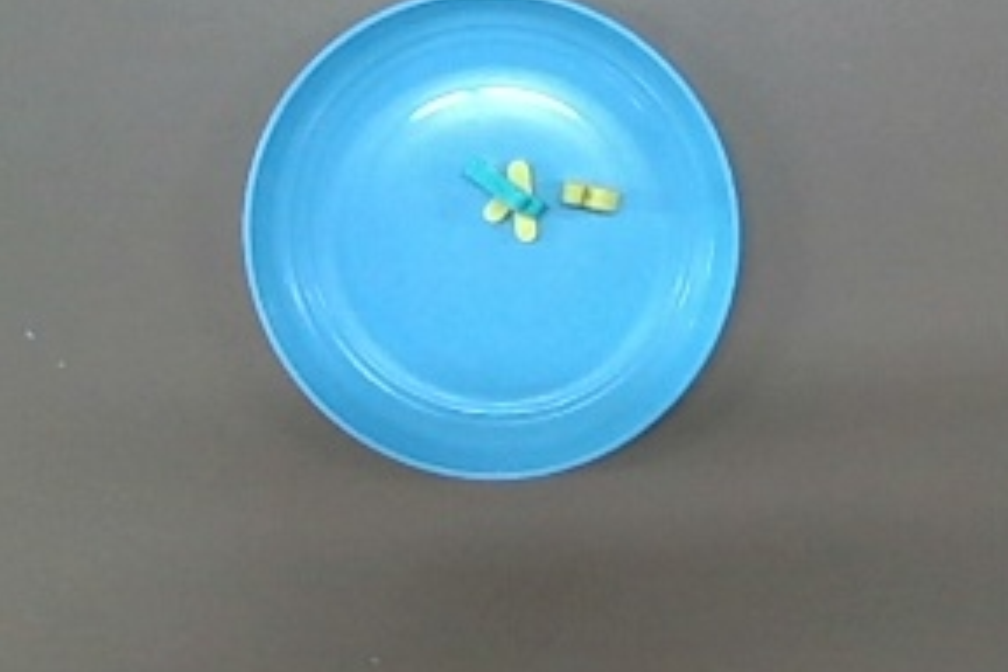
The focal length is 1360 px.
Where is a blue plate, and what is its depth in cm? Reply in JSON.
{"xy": [477, 351], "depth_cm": 56.3}
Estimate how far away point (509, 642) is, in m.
0.589
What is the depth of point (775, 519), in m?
0.583
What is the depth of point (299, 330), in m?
0.551
